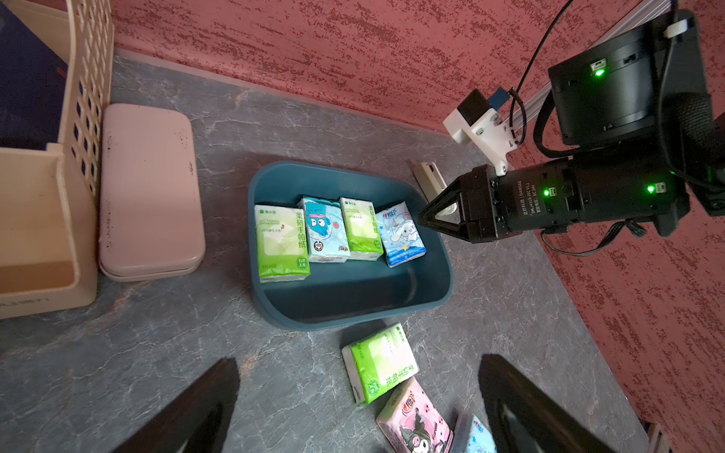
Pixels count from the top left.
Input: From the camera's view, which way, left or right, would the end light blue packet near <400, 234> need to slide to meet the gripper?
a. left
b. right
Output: a.
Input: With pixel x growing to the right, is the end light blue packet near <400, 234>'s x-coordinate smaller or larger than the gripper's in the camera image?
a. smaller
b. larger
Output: b.
